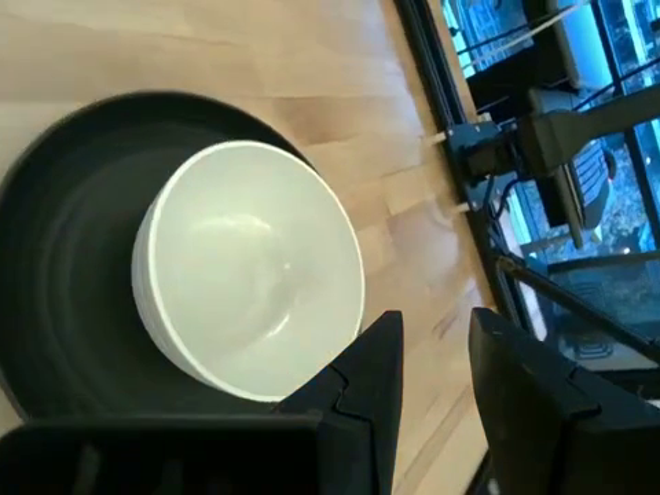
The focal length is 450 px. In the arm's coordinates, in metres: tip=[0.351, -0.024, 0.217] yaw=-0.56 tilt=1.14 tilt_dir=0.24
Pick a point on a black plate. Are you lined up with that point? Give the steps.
Black plate: at (77, 362)
Going straight down, the gripper lands at: (58, 375)
Gap right in the picture ≈ 0.009 m
Gap up in the picture ≈ 0.008 m
Picture right, in the arm's axes = (cos(yaw), sin(yaw)) = (cos(-0.56), sin(-0.56)) = (0.847, -0.531)
Picture up, in the arm's axes = (-sin(yaw), cos(yaw)) = (0.531, 0.847)
Move = gap right × picture right + gap up × picture up = 0.009 × (0.847, -0.531) + 0.008 × (0.531, 0.847) = (0.012, 0.002) m
New position = tip + move = (0.351, -0.024) + (0.012, 0.002) = (0.363, -0.022) m
Distance to move = √(0.012² + 0.002²) = 0.012 m
Lined up (within 0.02 m)? 0.012 < 0.02, so yes
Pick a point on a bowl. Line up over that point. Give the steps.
Bowl: at (249, 270)
Going straight down, the gripper lands at: (58, 375)
Gap right in the picture ≈ 0.094 m
Gap up in the picture ≈ 0.078 m
Picture right, in the arm's axes = (cos(yaw), sin(yaw)) = (cos(-0.56), sin(-0.56)) = (0.847, -0.531)
Picture up, in the arm's axes = (-sin(yaw), cos(yaw)) = (0.531, 0.847)
Move = gap right × picture right + gap up × picture up = 0.094 × (0.847, -0.531) + 0.078 × (0.531, 0.847) = (0.121, 0.016) m
New position = tip + move = (0.351, -0.024) + (0.121, 0.016) = (0.472, -0.008) m
Distance to move = √(0.121² + 0.016²) = 0.122 m
Lined up to begin with (within 0.02 m)? 0.122 ≥ 0.02, so no
